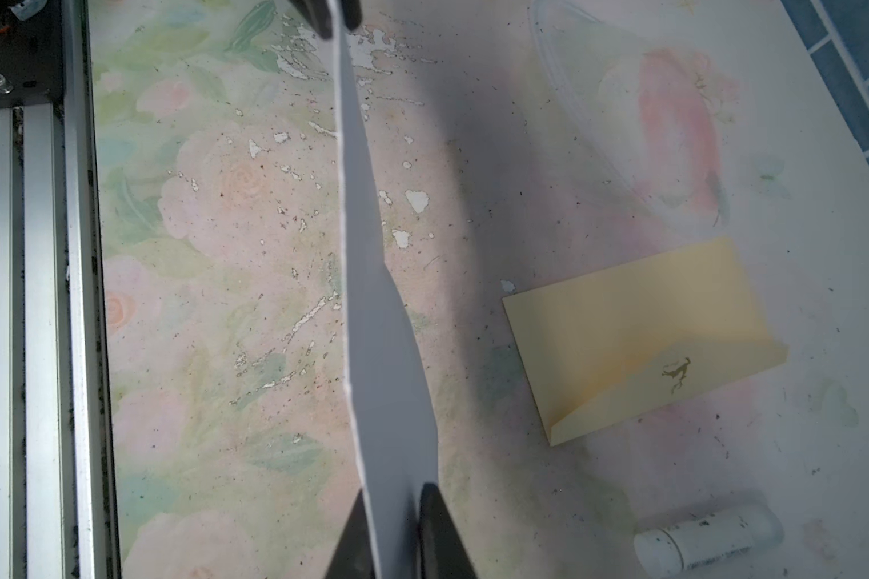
Where should a text box go to avoid covering the yellow envelope, left or right?
=> left
If this photo were printed as a transparency, would the yellow envelope appear on the left or right when viewed face-down?
=> left
